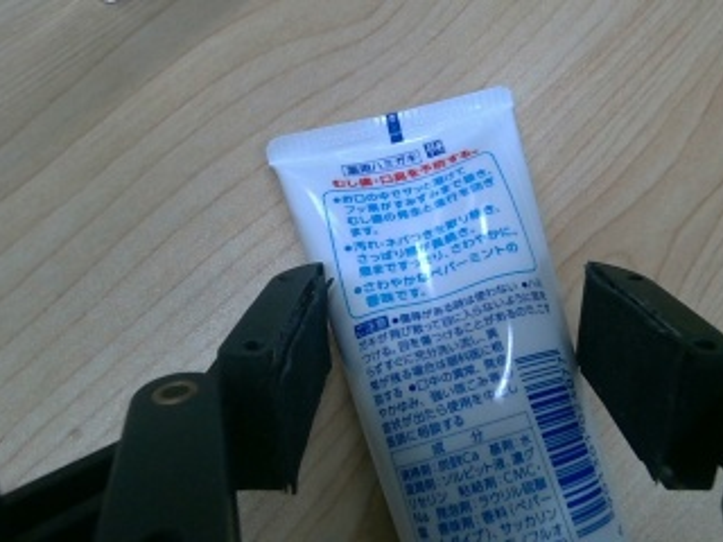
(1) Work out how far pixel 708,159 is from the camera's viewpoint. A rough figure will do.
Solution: approx. 124 mm
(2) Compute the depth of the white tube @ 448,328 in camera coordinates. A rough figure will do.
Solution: approx. 105 mm
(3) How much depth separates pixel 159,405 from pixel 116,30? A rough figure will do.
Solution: approx. 68 mm
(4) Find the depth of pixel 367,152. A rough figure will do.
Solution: approx. 120 mm
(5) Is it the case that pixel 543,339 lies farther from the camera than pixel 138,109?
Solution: no
